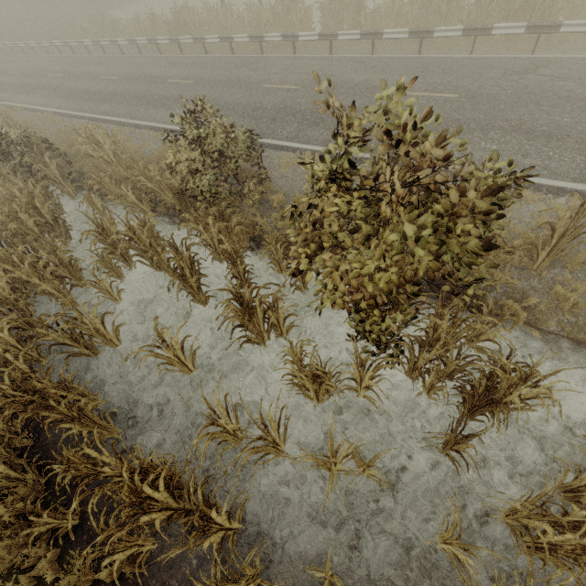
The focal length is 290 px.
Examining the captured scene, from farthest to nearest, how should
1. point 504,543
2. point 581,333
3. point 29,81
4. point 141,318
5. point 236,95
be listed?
point 29,81
point 236,95
point 141,318
point 581,333
point 504,543

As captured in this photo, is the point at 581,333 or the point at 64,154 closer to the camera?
the point at 581,333

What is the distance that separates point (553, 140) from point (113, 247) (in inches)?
447

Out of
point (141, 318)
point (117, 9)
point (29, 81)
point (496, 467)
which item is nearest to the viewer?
point (496, 467)

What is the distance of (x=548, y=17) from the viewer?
10883 millimetres

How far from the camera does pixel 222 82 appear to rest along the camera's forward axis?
13.3 meters

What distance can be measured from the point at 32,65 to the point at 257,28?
61.4ft

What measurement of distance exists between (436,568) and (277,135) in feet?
36.3

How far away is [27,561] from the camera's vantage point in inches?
165

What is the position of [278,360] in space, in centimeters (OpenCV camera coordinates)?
(-28, 133, 580)

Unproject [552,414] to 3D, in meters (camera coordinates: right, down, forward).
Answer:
(4.07, 1.90, 4.59)

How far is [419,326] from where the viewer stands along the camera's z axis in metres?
5.25

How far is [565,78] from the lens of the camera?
8.92m

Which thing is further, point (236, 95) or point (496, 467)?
point (236, 95)

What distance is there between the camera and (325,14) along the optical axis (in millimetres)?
16172

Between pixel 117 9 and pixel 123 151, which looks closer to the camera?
pixel 123 151

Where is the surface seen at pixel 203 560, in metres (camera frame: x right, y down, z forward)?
(-1.25, 3.76, 4.11)

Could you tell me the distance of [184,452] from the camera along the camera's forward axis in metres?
5.02

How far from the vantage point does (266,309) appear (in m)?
5.21

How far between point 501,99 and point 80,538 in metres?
14.1

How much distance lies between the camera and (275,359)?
19.1 ft

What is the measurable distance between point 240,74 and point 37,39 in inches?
1189
